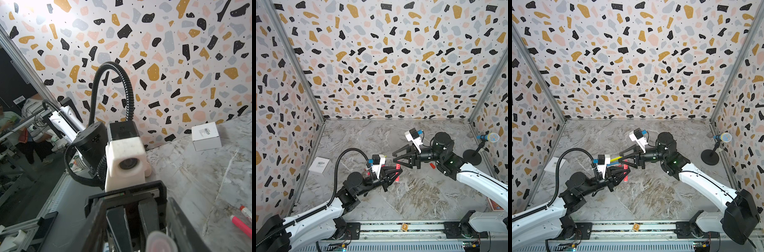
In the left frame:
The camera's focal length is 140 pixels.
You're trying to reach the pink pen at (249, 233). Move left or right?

right

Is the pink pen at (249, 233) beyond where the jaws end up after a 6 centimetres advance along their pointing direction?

Yes.

